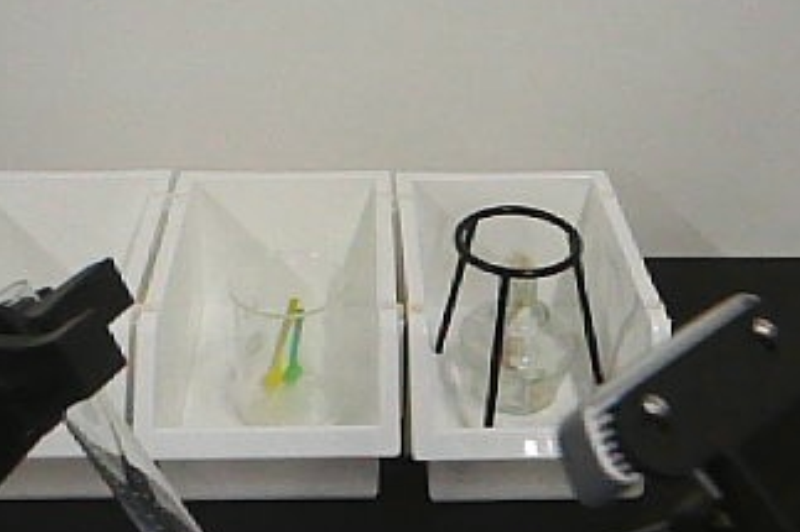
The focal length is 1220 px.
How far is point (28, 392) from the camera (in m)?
0.372
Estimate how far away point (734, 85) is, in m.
0.928
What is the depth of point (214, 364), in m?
0.860
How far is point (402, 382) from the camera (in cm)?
71.5
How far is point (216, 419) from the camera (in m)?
0.814
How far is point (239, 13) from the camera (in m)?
0.899
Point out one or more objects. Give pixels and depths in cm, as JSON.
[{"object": "black metal tripod stand", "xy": [464, 233], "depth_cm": 88.7}, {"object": "glass beaker in middle bin", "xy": [263, 300], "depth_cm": 90.2}, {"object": "yellow green plastic spoons", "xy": [286, 367], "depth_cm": 82.2}]
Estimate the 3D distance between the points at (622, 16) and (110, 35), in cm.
37.9
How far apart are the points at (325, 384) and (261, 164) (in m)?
0.194
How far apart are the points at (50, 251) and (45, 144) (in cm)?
8.7
